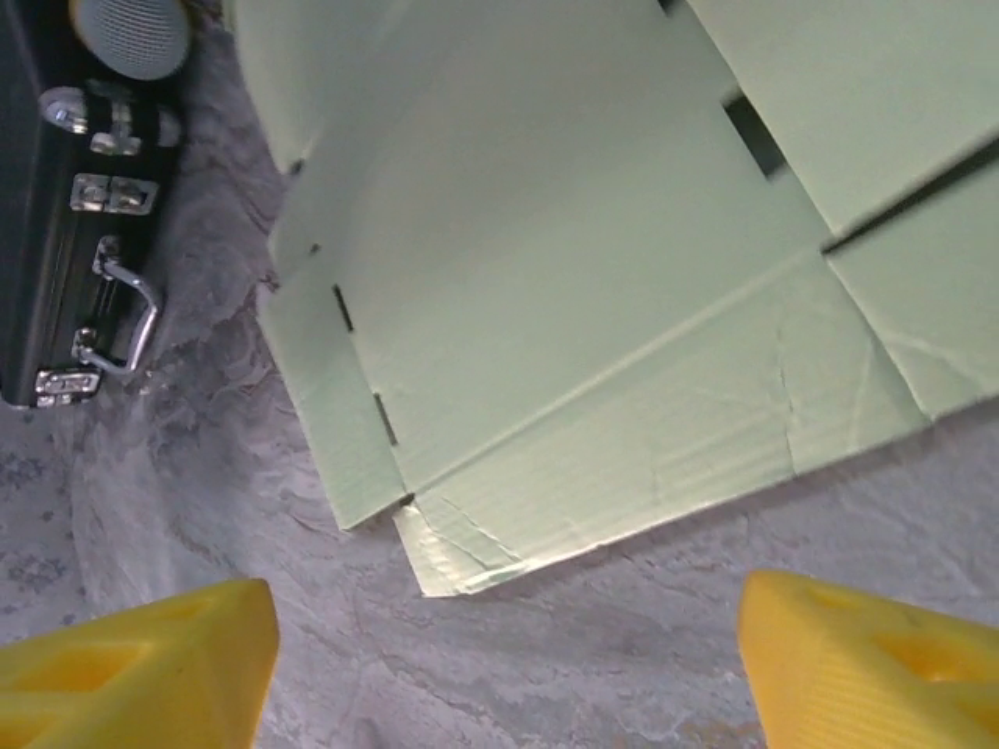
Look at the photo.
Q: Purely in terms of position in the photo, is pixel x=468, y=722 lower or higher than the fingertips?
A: lower
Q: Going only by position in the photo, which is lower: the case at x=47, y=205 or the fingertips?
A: the fingertips
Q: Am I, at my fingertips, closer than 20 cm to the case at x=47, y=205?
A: no
